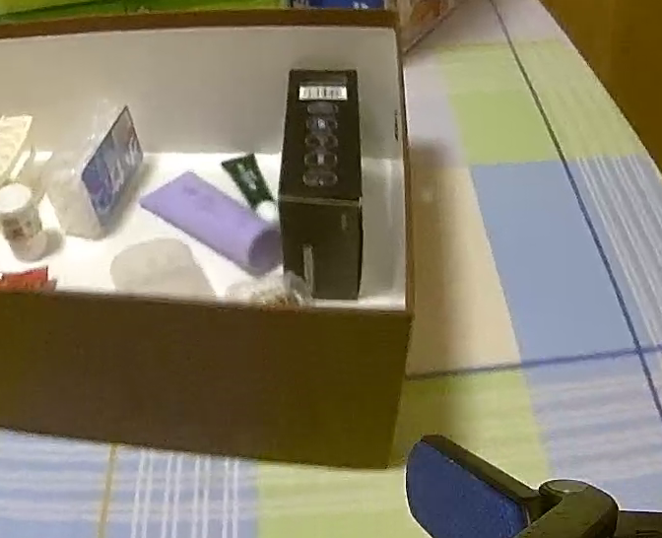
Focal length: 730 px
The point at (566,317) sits 16.7 in from the camera.
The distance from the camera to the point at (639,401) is 15.1 in.
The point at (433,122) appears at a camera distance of 22.0 in.
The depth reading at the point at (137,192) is 19.7 in.
